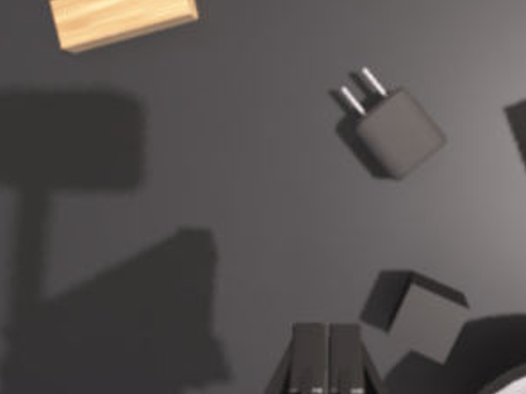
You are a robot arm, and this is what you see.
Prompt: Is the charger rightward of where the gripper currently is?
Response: Yes.

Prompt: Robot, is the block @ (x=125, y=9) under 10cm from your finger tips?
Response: No.

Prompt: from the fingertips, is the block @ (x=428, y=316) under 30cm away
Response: Yes.

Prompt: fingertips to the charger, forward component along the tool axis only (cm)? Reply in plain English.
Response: About 12.8cm, forward only.

